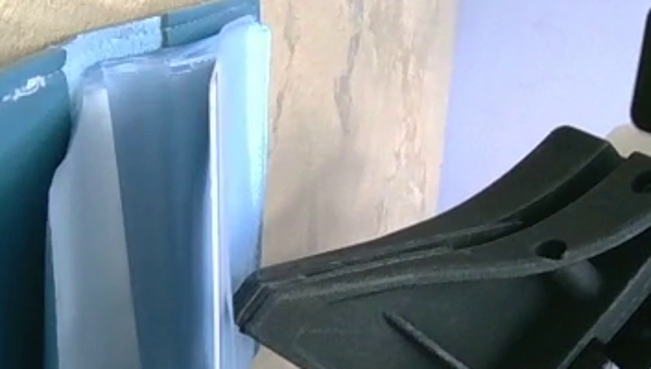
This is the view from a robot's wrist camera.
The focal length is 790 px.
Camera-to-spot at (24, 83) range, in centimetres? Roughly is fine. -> I'd say 12 cm.
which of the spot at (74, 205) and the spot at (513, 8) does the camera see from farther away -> The spot at (513, 8) lies farther out.
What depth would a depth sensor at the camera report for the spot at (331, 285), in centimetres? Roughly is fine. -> Its depth is about 19 cm.
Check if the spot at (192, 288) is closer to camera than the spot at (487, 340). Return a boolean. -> true
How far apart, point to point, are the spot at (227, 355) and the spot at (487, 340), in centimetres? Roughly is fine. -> Roughly 8 cm in a straight line.
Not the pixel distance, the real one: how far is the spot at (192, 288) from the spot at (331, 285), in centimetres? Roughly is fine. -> The distance is about 6 cm.
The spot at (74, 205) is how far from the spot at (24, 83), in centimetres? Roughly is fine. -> My estimate is 2 cm.
